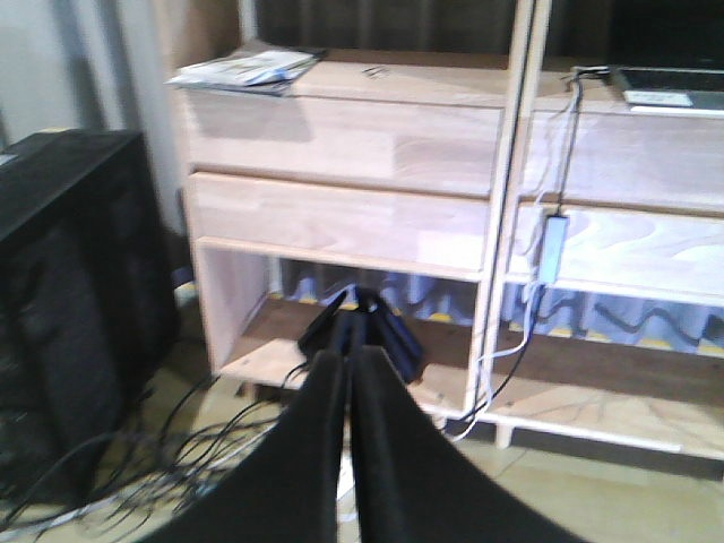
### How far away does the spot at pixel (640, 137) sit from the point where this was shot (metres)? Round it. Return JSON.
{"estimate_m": 0.8}

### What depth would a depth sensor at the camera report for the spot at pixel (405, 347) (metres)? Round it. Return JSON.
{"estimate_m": 1.3}

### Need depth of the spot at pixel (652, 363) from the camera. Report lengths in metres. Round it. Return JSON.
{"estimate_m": 1.3}

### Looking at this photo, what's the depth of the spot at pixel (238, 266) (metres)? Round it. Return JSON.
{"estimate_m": 1.3}

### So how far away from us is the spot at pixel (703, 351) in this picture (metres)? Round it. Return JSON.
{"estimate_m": 1.4}

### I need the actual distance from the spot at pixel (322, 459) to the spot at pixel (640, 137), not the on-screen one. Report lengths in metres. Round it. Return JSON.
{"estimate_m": 0.9}

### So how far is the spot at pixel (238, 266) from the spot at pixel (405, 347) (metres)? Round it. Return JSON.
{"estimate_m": 0.4}

